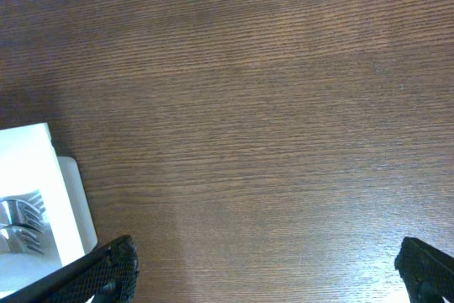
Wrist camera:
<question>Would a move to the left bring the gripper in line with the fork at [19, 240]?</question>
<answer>yes</answer>
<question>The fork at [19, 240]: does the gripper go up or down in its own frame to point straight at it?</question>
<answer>down</answer>
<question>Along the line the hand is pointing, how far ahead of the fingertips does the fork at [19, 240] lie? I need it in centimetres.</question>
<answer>10.6</answer>
